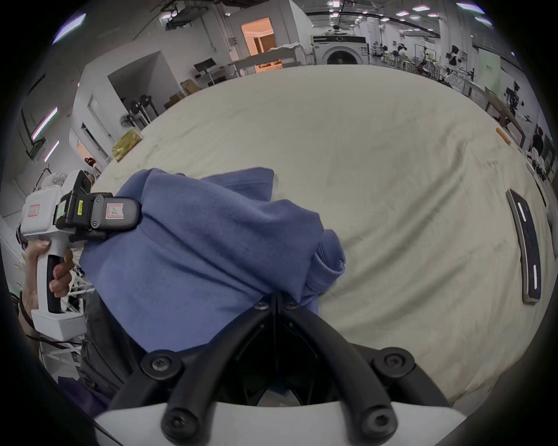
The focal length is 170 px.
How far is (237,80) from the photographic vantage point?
647 mm

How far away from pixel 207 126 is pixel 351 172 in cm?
30.2

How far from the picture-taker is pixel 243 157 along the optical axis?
18.1 centimetres

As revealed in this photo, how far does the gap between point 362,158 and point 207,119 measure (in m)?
0.356

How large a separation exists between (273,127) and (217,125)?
5.57 inches

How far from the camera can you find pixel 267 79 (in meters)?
0.459

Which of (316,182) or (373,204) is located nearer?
(373,204)

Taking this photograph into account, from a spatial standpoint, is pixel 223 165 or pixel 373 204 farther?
pixel 223 165

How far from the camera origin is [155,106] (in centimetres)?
374.5

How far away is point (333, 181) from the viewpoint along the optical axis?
5.30 inches

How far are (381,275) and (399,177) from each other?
9.1cm

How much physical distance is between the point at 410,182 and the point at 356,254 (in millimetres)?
87

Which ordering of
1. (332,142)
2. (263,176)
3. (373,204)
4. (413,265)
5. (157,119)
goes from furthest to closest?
(157,119), (332,142), (263,176), (373,204), (413,265)

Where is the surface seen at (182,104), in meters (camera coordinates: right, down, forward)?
(-0.546, -0.673, 0.670)

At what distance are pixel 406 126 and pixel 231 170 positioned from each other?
9.60 inches

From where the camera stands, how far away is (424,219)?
96 millimetres

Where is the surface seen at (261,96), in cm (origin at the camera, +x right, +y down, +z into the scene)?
(-4.1, -30.3, 31.6)

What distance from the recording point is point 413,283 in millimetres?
81

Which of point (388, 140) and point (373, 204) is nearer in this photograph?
point (373, 204)

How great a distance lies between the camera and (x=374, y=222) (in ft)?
0.356

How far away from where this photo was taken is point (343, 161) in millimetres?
144

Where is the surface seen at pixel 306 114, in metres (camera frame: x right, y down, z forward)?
(0.040, -0.164, 0.212)

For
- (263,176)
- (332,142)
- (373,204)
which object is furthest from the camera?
(332,142)
